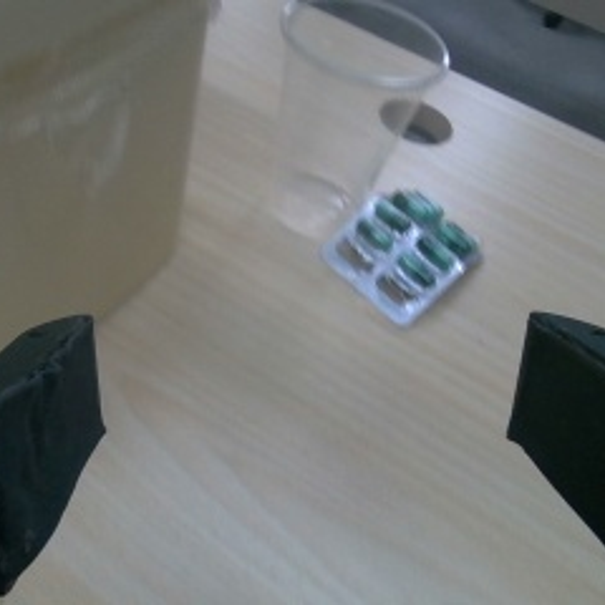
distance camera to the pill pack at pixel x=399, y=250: 268 millimetres.
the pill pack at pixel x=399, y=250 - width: 58 millimetres.
